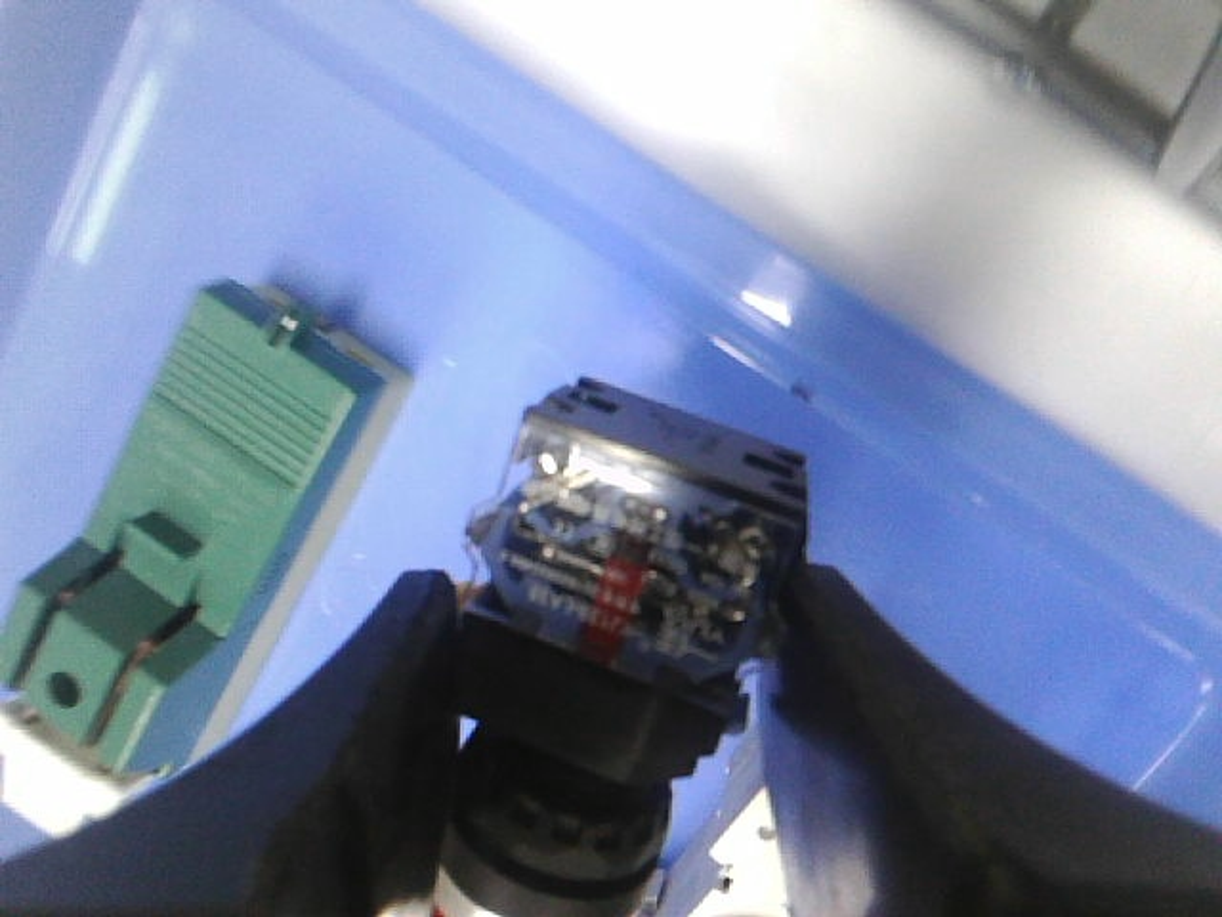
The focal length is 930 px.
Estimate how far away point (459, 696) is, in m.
0.11
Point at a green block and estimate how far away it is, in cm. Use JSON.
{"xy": [201, 505], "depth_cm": 20.9}
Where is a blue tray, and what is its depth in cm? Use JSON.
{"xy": [955, 575], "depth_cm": 20.5}
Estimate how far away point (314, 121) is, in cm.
21.9
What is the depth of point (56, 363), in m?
0.25
